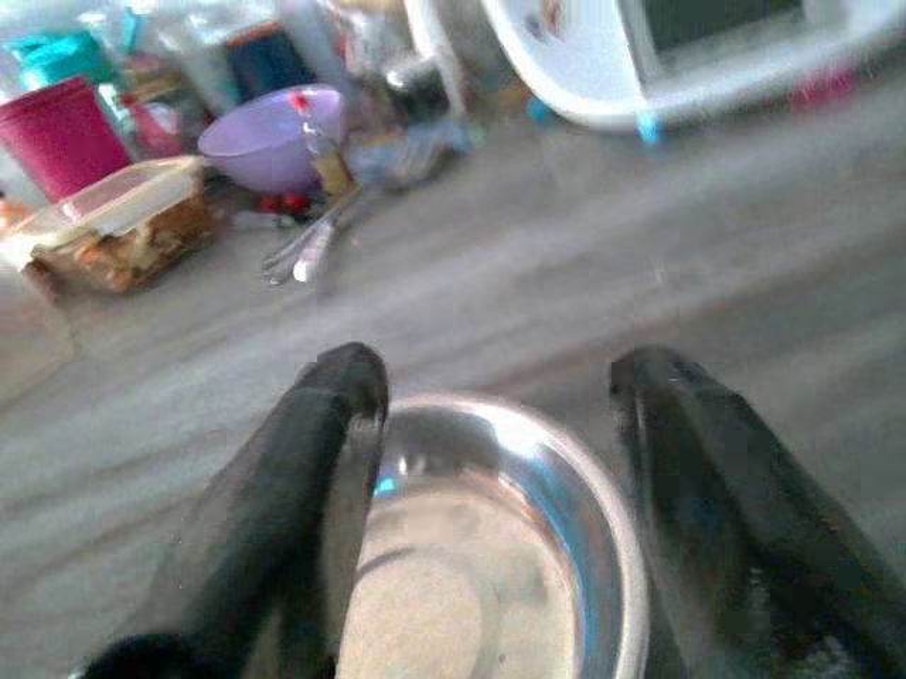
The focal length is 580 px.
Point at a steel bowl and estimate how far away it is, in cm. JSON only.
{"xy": [501, 569], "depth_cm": 17.5}
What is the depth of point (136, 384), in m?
0.346
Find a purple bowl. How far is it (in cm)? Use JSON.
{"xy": [259, 159], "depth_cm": 49.0}
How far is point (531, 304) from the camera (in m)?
0.281
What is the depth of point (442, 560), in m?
0.183
